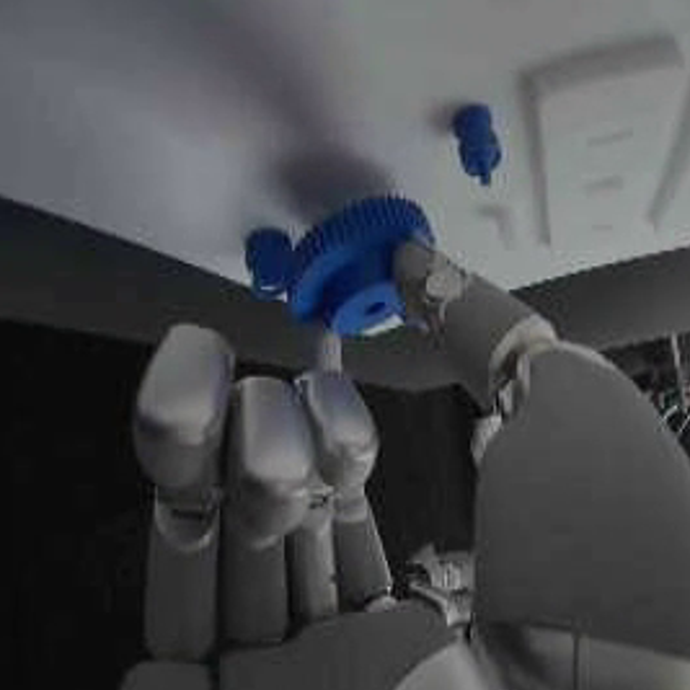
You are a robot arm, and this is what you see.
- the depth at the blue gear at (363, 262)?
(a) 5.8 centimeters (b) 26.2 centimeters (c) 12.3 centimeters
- c
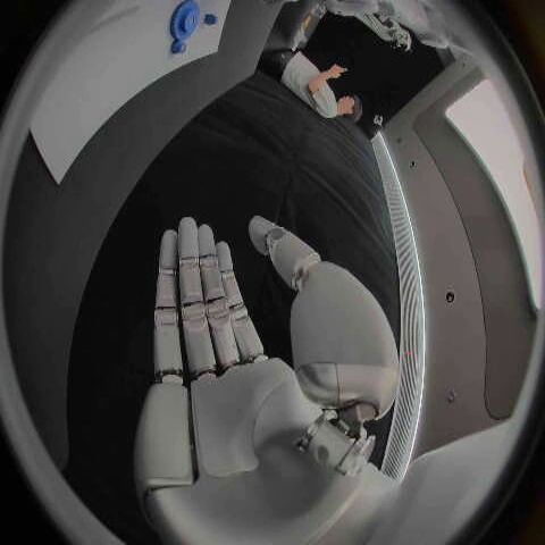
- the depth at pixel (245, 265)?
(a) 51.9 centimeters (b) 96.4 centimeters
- a
